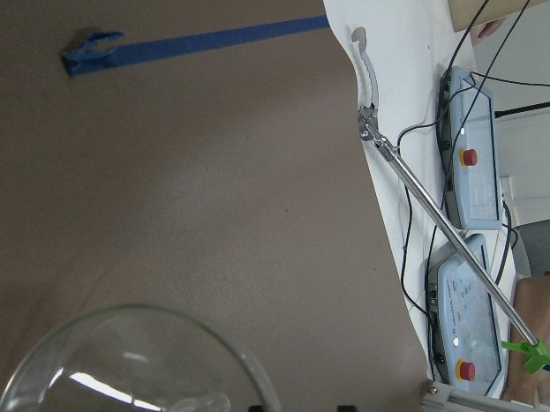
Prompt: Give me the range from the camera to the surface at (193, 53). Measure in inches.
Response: It's roughly 9.5 in from the lens.

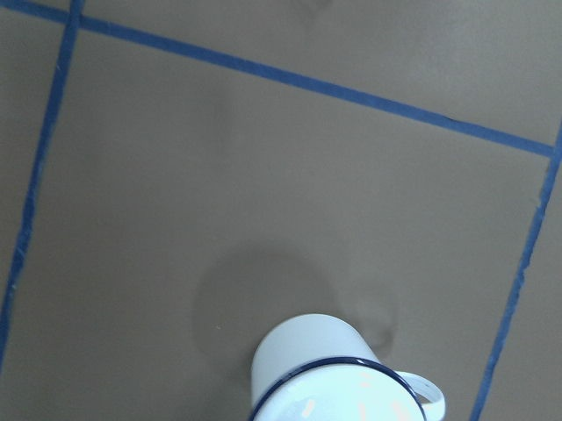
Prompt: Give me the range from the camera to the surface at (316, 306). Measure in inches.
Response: It's roughly 13.1 in from the lens.

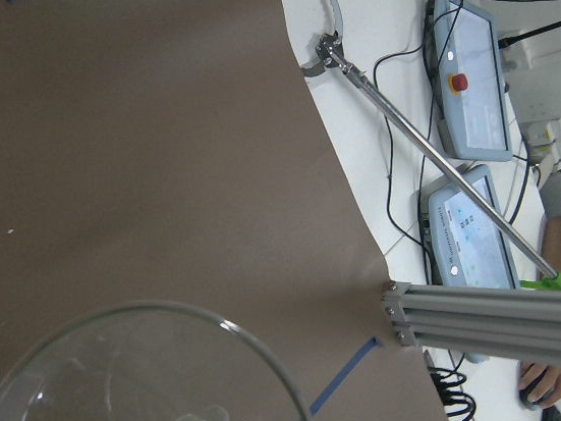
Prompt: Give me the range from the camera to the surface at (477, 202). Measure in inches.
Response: It's roughly 30.1 in from the lens.

